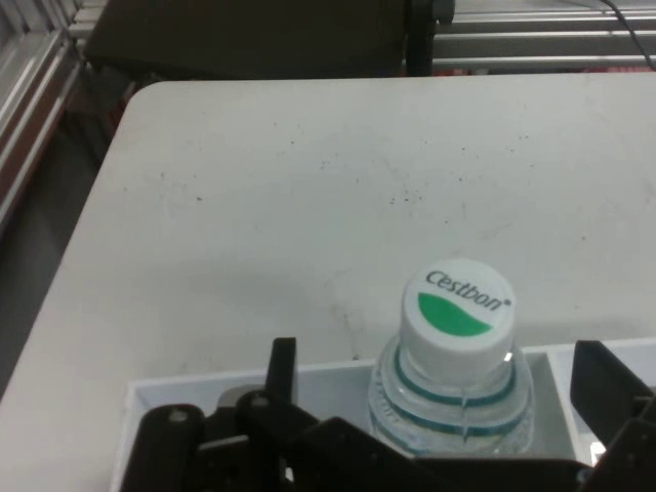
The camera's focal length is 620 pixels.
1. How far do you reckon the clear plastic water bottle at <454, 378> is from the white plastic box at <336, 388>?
12.6 cm
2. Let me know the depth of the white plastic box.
30.1 cm
